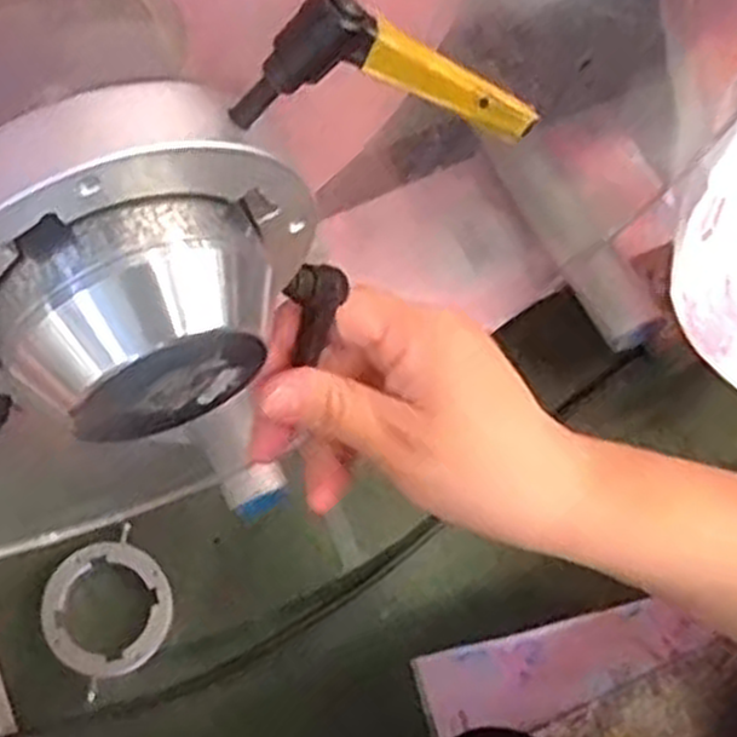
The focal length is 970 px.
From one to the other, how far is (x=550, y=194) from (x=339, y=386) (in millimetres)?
386

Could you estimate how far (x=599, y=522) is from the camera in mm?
334

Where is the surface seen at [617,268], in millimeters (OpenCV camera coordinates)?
(156, -64, 633)

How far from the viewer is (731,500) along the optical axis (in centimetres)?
34.0

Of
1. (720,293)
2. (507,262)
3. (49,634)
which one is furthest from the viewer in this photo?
(49,634)

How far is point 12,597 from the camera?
2.559ft

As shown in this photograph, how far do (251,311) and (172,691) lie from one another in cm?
61.2

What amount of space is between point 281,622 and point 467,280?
326mm

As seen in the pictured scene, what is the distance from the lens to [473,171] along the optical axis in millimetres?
689

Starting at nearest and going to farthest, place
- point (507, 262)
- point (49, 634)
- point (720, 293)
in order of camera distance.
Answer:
1. point (720, 293)
2. point (507, 262)
3. point (49, 634)

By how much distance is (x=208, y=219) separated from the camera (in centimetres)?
23.0

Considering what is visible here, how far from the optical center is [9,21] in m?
0.25

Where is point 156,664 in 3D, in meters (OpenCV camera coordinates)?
(-0.171, 0.239, 0.772)

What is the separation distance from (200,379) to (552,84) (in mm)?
560

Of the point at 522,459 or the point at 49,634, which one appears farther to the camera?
the point at 49,634

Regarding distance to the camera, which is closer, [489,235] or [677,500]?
[677,500]

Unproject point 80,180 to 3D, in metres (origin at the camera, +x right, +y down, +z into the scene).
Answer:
(-0.063, -0.041, 0.206)

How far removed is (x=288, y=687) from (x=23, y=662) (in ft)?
0.71

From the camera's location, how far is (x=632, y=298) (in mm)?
634

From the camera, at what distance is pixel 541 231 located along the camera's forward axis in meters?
0.67

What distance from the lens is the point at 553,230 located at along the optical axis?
0.66m

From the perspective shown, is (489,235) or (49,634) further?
(49,634)

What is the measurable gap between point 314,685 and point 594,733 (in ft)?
0.86
